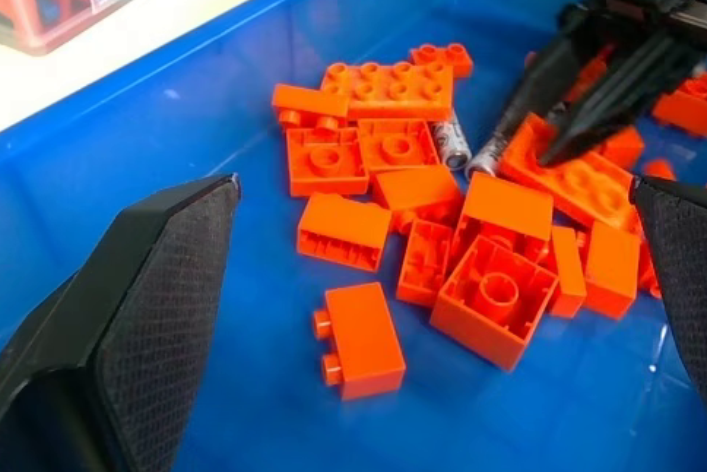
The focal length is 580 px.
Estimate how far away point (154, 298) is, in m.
0.068
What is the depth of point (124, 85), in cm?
18.0
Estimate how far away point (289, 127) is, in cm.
23.8
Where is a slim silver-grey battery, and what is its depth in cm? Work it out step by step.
Pixel: (450, 141)
Endpoints: (442, 122), (461, 168)
Span in the image = sqrt((461 - 442)^2 + (168 - 122)^2) = 50 px
Real span ≈ 2.2 cm
Distance = focal length * real span / span in the image = 580 * 2.2 / 50 = 25.5 cm
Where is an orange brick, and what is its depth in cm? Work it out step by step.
Pixel: (365, 366)
Endpoints: (347, 286), (369, 395)
Span in the image = sqrt((369 - 347)^2 + (395 - 286)^2) = 111 px
Real span ≈ 3.3 cm
Distance = focal length * real span / span in the image = 580 * 3.3 / 111 = 17.2 cm
